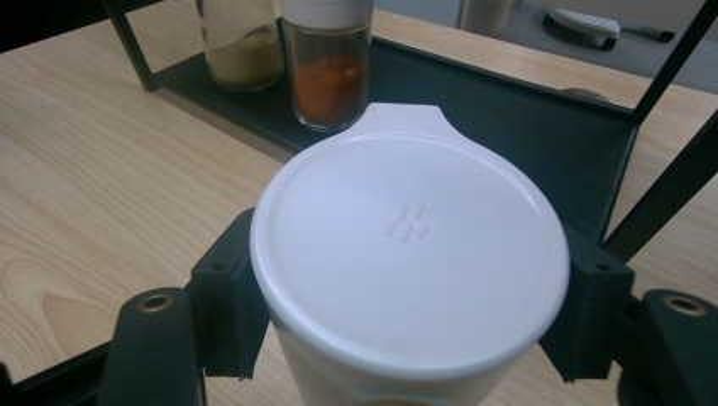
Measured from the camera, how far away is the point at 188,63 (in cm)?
43.9

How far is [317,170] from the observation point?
0.296 ft

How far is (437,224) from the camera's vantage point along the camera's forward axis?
8.0 cm

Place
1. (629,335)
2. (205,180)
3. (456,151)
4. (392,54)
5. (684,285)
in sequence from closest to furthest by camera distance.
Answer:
1. (629,335)
2. (456,151)
3. (684,285)
4. (205,180)
5. (392,54)

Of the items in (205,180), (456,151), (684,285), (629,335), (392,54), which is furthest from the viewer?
(392,54)

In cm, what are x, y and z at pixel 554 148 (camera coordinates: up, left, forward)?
(4.8, -16.9, 31.7)

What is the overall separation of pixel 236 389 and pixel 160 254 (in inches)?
4.80

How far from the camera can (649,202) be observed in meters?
0.125

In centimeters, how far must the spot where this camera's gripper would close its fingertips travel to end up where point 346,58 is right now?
21.6

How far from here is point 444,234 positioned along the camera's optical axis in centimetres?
7.8

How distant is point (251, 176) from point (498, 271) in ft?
0.939

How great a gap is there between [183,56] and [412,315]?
1.785 ft

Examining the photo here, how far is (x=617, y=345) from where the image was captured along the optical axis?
7.3 cm

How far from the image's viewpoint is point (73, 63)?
488mm

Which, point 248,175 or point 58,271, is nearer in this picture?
point 58,271

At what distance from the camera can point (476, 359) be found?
0.061 meters

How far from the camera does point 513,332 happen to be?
64 millimetres

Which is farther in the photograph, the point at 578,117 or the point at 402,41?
the point at 402,41

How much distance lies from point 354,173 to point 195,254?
0.724 feet

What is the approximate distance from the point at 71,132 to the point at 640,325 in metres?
0.480

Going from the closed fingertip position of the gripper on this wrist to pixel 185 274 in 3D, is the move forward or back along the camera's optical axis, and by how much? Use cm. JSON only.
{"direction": "forward", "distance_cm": 14.6}

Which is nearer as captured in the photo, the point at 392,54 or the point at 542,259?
the point at 542,259

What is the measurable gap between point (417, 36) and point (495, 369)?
517 mm

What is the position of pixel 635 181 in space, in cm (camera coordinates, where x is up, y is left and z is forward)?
(1.8, -23.1, 30.5)

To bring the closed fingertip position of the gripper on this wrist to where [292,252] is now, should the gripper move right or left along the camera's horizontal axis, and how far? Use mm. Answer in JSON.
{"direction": "left", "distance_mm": 22}

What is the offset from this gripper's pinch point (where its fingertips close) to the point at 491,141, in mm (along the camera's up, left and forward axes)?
(61, -108, 211)

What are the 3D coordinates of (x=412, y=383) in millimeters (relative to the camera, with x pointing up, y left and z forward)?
(-30, -9, 61)
